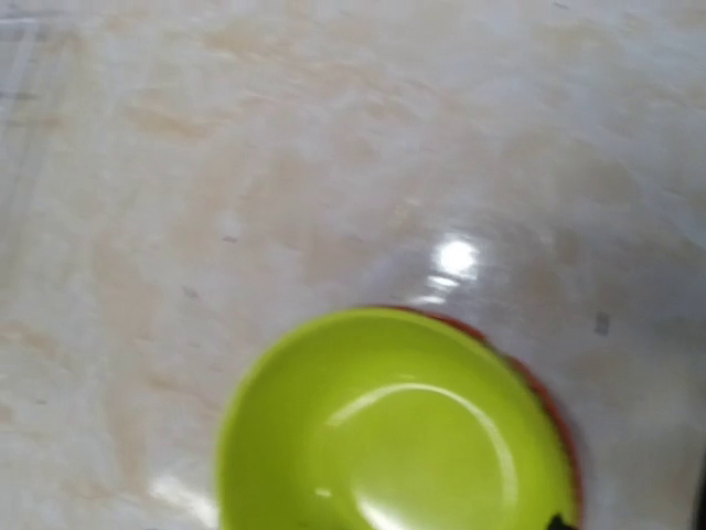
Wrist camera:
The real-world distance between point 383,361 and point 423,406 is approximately 0.025 m.
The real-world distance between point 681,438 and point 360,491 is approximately 0.121 m.
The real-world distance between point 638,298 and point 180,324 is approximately 0.202 m.
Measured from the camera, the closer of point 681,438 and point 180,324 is point 681,438.
